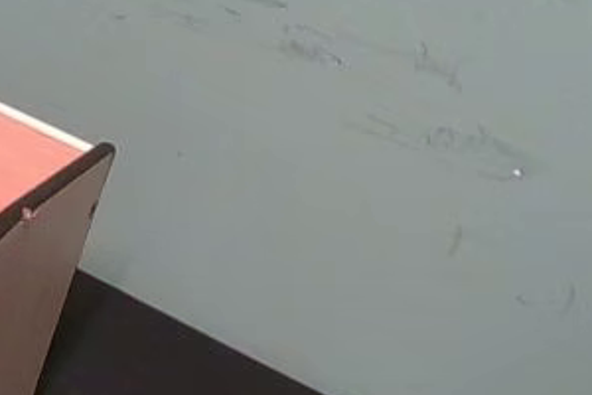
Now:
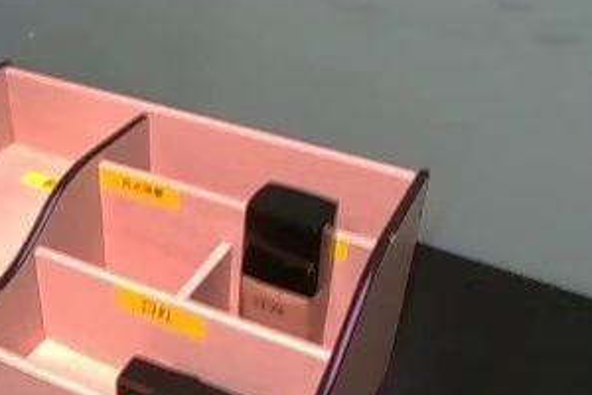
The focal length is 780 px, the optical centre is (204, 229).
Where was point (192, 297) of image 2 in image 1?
out of view
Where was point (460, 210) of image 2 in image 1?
[156, 246]
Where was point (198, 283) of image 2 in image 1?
out of view
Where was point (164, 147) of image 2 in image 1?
out of view
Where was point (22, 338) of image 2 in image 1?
out of view
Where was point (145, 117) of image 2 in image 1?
out of view
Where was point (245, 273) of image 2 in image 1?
out of view
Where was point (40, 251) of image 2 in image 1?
out of view
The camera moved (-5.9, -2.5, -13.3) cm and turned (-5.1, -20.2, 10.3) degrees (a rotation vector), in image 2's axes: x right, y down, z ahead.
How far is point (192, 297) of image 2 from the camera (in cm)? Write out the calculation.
In image 1: out of view, so can't triangulate
Depth by eye ≈ 37.6 cm
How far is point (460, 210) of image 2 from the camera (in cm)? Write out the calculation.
In image 1: (156, 246)
Lens distortion: small
Without the rotation = (156, 246) rotated by (5.1, 20.2, -10.3) degrees = (434, 158)
Disparity in y = 158 − 210 = -52 px
Pixels from centre = 158 − 229 = -71 px
Depth = (focal length × move down − pixels from centre × move ahead) / disparity = (780 × (-2.5) − (-71) × (-13.3)) / (-52) = (-1950 − 944.3) / (-52) = -2894.3 / (-52) = 55.7 cm
